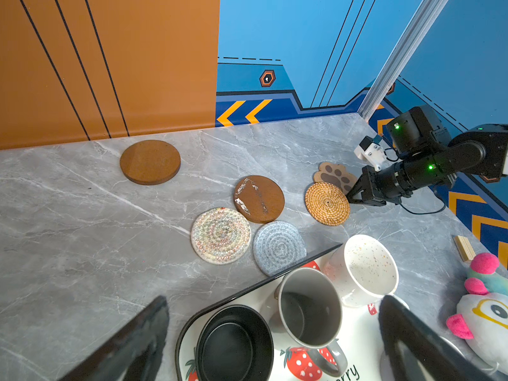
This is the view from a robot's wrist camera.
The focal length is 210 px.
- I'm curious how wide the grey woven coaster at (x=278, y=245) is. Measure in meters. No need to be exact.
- about 0.10 meters
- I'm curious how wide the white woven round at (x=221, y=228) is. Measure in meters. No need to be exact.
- about 0.11 meters
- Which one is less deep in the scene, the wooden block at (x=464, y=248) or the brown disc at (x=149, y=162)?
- the brown disc
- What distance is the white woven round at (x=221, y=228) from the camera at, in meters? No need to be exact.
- about 0.40 meters
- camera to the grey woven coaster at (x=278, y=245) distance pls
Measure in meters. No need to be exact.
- about 0.41 meters
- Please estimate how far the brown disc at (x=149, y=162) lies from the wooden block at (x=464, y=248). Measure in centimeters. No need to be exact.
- about 74 centimeters
